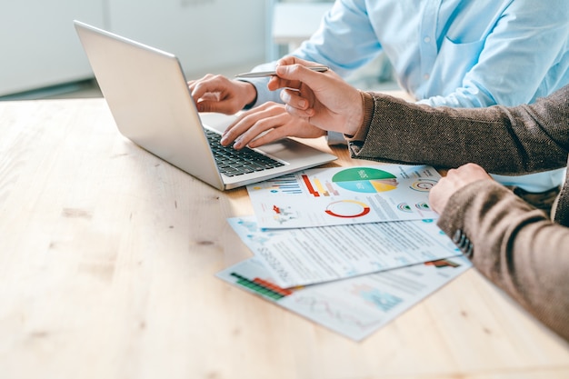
For the silver laptop versus the paper with charts at pixel [352, 293], the larger object is the silver laptop.
From the viewpoint of this photo, the silver pen is 1.36 metres away.
The silver pen at pixel [274, 73] and the paper with charts at pixel [352, 293] are 0.39 metres apart.
